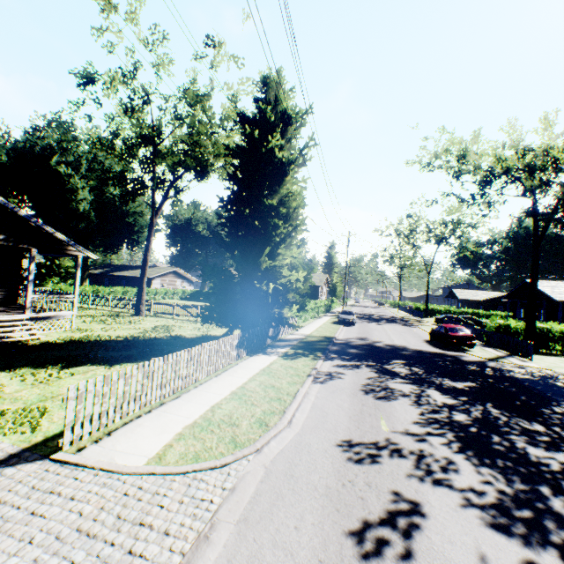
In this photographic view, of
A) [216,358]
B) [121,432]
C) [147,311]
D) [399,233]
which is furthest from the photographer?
[399,233]

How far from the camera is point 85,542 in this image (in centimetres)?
357

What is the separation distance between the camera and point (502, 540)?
4.15m

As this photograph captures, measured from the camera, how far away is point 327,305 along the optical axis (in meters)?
47.8

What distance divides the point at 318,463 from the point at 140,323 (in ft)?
61.5

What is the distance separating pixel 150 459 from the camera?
17.1 feet

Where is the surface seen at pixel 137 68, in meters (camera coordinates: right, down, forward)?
(-9.85, -14.61, 19.28)

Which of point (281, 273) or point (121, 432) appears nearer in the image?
point (121, 432)

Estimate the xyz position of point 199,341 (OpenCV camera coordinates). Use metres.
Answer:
(-4.81, 3.47, 16.45)

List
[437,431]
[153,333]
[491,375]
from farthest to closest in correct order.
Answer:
[153,333], [491,375], [437,431]

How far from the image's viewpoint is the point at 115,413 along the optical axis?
6453 mm

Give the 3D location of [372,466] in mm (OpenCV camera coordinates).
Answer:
(1827, 3734, 5703)

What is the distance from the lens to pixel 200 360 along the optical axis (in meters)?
9.78

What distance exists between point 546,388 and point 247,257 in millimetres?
15190

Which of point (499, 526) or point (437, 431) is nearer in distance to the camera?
point (499, 526)

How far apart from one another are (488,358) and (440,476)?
15.9 metres

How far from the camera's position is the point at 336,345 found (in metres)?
18.9

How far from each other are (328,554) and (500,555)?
244 cm

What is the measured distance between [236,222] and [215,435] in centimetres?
1089

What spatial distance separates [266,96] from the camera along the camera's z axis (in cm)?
1634

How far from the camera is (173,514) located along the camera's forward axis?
4109 millimetres

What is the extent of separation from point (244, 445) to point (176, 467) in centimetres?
141

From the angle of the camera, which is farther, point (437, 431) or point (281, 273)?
point (281, 273)
